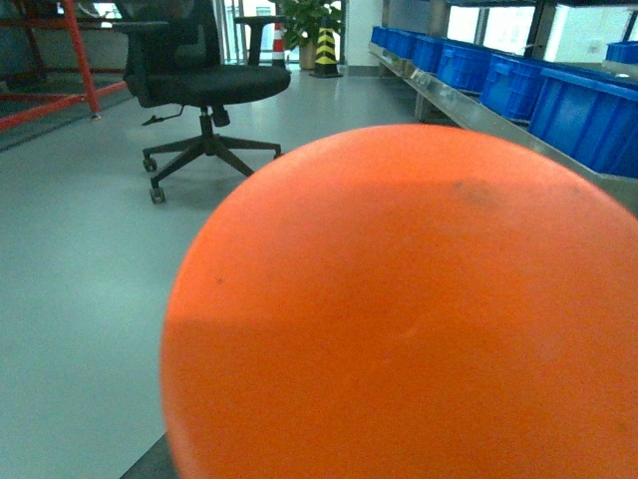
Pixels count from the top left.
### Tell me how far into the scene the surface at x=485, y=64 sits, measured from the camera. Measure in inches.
roughly 61.7 in

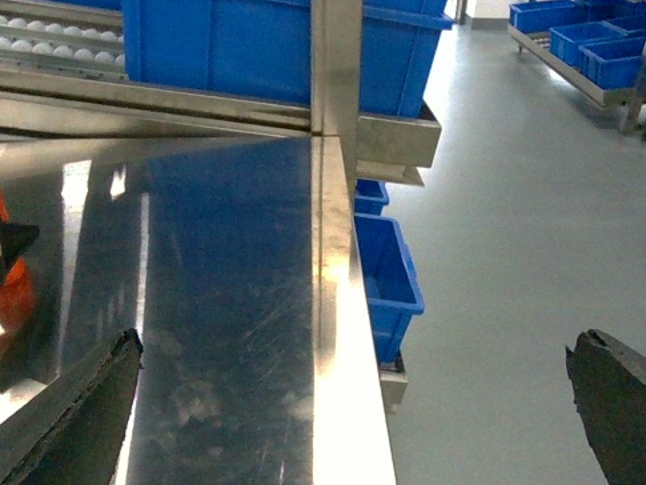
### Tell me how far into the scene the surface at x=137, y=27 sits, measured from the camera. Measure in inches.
roughly 29.6 in

